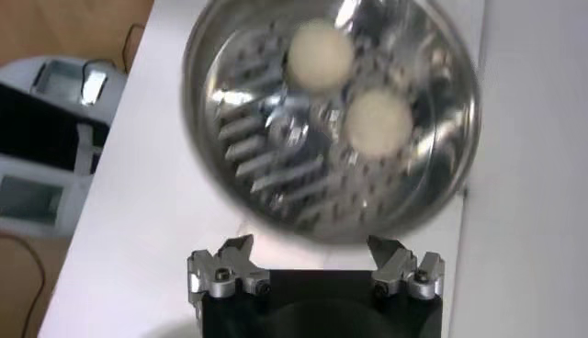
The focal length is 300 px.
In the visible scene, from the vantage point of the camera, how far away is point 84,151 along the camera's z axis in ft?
2.91

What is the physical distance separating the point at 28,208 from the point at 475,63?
4.016ft

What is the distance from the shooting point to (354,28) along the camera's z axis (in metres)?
0.38

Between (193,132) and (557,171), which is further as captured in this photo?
(557,171)

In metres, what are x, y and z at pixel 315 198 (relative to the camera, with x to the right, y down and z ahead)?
(0.020, 0.032, 0.339)

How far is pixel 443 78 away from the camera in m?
0.32

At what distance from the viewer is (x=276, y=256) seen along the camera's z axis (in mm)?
466

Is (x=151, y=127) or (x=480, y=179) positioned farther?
(x=480, y=179)

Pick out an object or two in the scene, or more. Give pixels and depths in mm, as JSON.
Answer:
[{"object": "pot", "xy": [266, 155], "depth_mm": 342}]

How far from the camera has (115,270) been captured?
0.43 m

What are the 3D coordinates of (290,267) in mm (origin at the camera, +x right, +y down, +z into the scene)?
(-10, 151, 467)

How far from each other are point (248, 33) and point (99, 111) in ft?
2.73

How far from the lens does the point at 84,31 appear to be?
116.5cm

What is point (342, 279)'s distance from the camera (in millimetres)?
157

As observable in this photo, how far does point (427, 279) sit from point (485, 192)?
0.46m

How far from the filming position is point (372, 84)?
0.36m

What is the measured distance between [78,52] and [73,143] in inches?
20.45

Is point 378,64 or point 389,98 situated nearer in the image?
point 389,98
